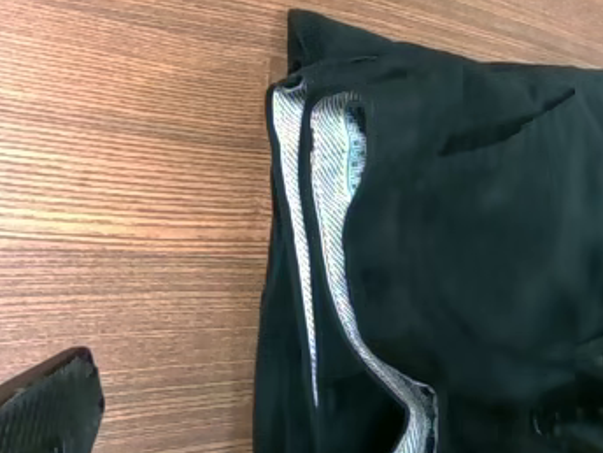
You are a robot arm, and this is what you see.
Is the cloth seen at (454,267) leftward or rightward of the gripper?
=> right
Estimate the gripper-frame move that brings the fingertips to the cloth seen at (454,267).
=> 1.6in to the right / 4.4in down / 7.5in forward
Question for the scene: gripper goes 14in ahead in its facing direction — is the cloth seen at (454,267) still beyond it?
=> no
